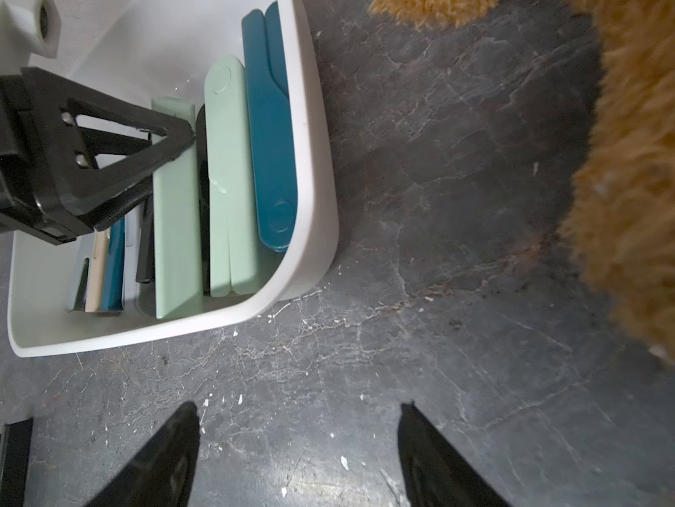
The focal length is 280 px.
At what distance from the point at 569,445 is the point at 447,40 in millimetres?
203

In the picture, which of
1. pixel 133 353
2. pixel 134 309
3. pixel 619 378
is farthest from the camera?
pixel 133 353

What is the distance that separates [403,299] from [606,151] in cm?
10.5

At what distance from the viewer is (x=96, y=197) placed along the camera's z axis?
142 millimetres

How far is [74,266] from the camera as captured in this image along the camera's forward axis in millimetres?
289

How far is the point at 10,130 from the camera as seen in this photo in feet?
0.38

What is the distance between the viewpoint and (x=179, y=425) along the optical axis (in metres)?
0.08

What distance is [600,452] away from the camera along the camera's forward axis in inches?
5.25

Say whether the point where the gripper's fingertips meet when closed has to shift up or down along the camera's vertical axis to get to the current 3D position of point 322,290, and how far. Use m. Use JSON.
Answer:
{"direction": "up", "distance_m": 0.028}

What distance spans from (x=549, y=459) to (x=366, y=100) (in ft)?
0.67

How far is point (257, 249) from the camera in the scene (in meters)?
0.16

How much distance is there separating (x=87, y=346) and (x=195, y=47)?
0.797ft

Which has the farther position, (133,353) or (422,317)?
(133,353)

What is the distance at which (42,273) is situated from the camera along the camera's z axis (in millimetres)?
264

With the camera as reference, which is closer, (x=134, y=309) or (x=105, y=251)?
(x=134, y=309)

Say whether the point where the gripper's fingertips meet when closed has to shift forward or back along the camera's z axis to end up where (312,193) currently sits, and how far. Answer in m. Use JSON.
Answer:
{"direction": "forward", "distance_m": 0.024}

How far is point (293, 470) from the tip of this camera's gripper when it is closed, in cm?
12.1

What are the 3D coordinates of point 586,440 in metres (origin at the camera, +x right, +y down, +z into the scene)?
(0.104, 0.074, 0.135)

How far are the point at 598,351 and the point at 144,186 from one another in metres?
0.26

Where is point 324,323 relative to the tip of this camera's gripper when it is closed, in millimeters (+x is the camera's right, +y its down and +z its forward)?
(2, -8, 93)

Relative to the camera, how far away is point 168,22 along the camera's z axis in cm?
21.4

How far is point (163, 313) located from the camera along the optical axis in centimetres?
16.0

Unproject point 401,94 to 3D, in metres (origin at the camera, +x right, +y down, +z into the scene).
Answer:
(0.039, -0.094, 0.187)

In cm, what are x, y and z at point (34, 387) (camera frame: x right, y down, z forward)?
(-41.7, 17.2, 33.9)

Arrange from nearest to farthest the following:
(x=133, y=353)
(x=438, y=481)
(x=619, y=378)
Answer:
(x=438, y=481) → (x=619, y=378) → (x=133, y=353)

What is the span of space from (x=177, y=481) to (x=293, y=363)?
0.392 feet

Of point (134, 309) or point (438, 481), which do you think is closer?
point (438, 481)
